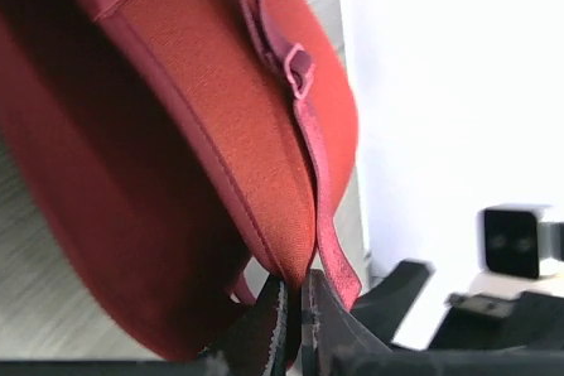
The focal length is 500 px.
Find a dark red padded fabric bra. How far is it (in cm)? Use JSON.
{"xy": [158, 75], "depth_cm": 9.7}
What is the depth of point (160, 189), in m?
0.134
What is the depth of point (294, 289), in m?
0.125
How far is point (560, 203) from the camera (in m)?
0.480
